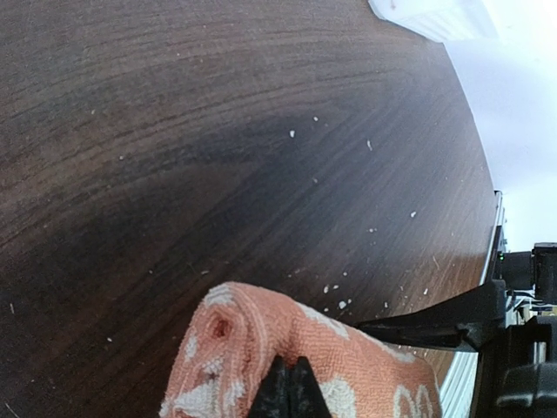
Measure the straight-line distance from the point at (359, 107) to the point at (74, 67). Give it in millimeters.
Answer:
163
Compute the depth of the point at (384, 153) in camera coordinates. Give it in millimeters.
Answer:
193
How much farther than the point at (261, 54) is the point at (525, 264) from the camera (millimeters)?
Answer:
206
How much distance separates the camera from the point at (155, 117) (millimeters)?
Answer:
96
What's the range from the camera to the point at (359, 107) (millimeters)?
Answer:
181
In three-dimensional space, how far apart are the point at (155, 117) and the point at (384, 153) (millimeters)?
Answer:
151
